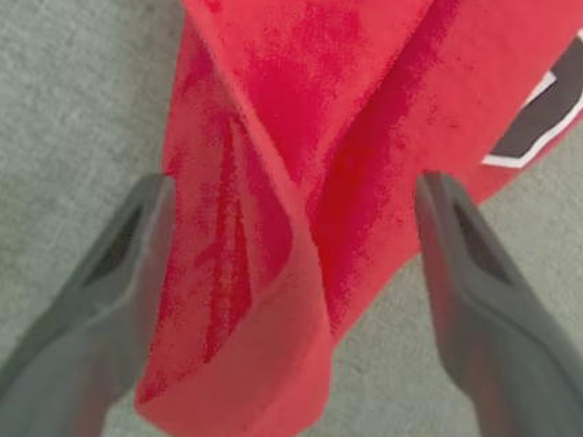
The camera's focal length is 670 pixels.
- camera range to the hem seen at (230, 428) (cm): 13.3
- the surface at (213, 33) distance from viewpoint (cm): 13.3
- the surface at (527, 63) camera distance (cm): 16.0
